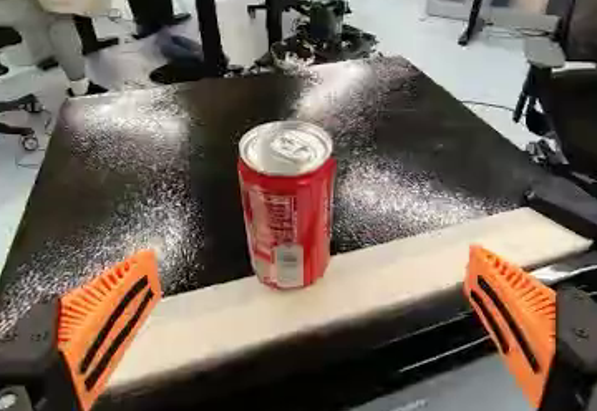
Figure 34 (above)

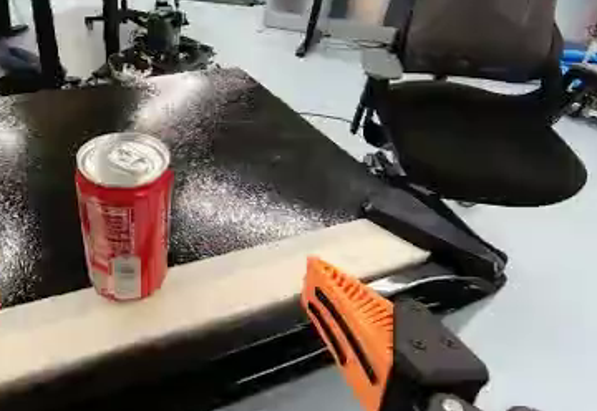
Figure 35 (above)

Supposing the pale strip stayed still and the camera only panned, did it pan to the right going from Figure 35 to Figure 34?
no
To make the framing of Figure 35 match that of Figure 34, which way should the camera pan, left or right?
left
